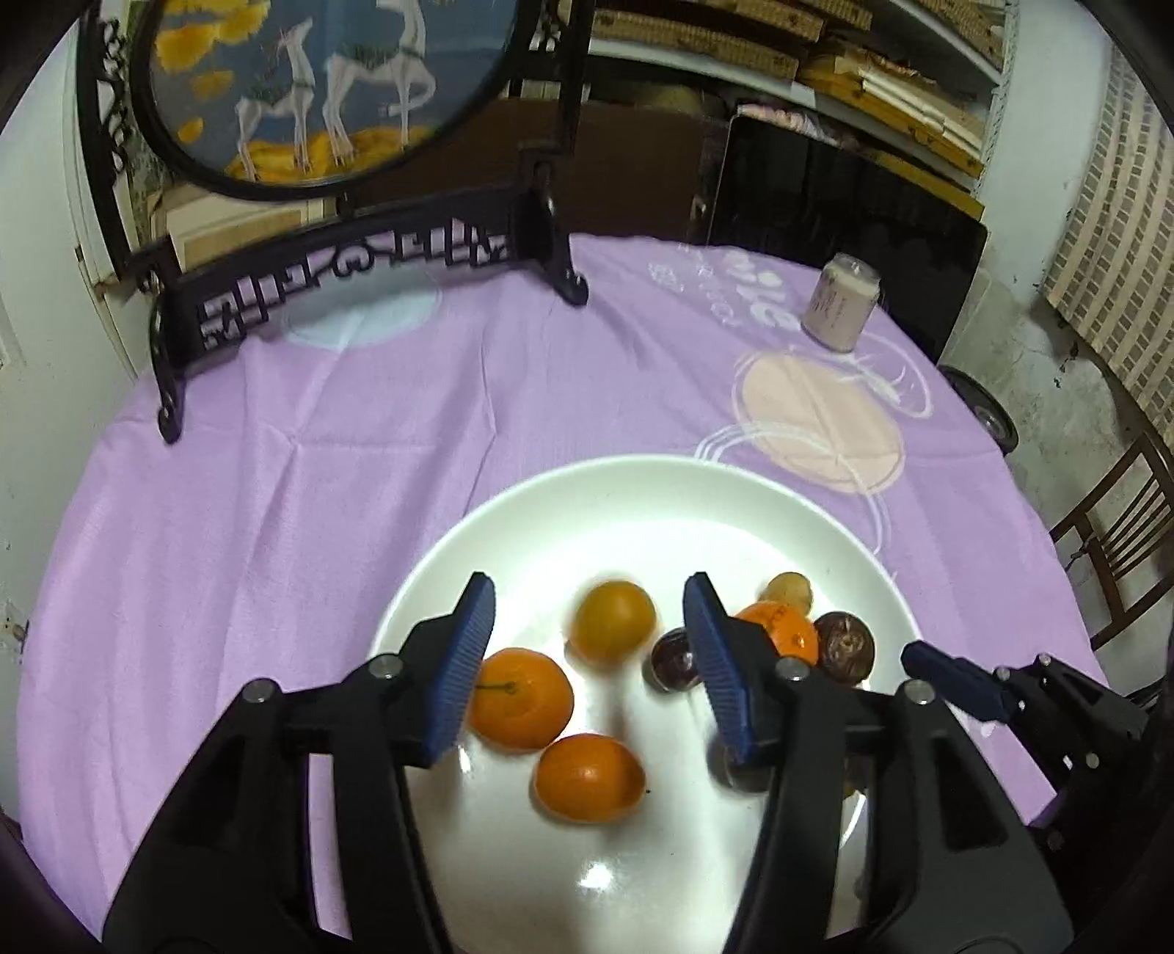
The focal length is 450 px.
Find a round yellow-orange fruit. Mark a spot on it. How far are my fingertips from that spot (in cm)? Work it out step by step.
Where the fingertips would meet: pixel (585, 583), depth ≈ 13.1 cm
Round yellow-orange fruit: pixel (613, 621), depth ≈ 16.3 cm
Ahead = object depth - fingertip depth = 16.3 - 13.1 = 3.2 cm
Right of the fingertips ≈ 1.0 cm
Down from the fingertips ≈ 2.4 cm
Straight-line distance = √(ahead² + right² + down²) = √(3.2² + 1.0² + 2.4²) = 4.1 cm
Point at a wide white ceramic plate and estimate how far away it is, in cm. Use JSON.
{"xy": [646, 478], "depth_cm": 22.5}
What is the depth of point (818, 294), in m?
0.393
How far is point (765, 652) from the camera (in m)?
0.085
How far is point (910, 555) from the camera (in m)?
0.246
